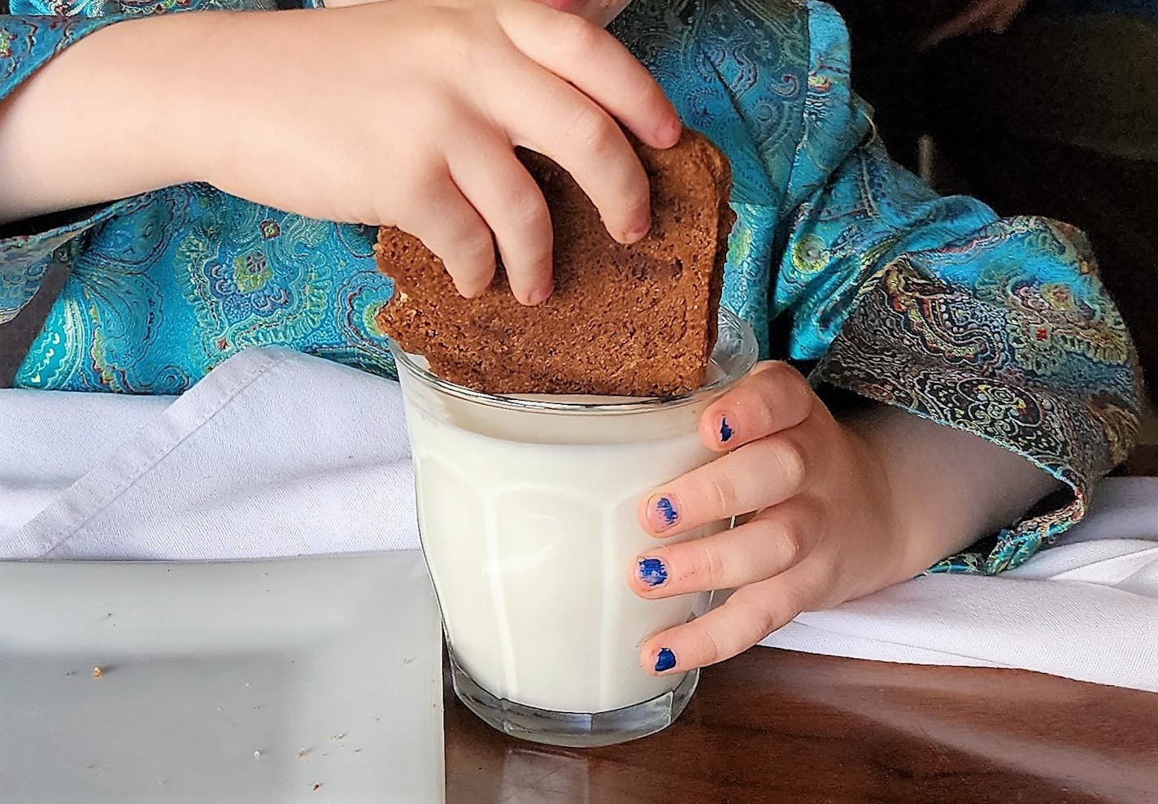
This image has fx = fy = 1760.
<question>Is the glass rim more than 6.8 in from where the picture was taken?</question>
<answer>Yes.</answer>
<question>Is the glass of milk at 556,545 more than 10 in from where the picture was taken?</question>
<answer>Yes.</answer>
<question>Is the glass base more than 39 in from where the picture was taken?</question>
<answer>No.</answer>
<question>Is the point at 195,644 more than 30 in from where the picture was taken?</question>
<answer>No.</answer>
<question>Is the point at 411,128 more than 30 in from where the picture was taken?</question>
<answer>No.</answer>
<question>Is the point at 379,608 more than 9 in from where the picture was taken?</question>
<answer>Yes.</answer>
